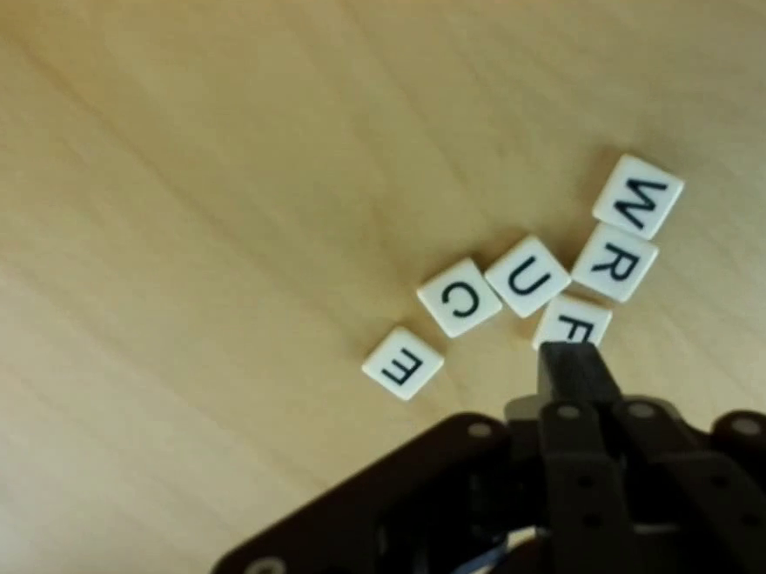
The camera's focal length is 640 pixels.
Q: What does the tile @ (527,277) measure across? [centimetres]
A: 1.8 centimeters.
